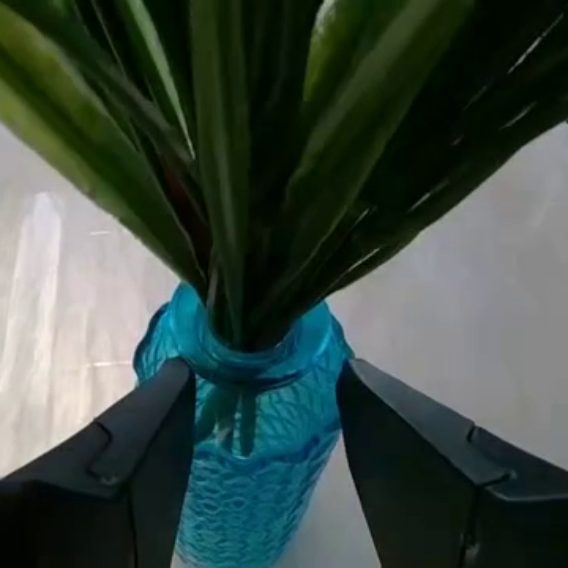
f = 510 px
Measured left/right from the fingertips, the blue vase sits 0.2 cm to the left.
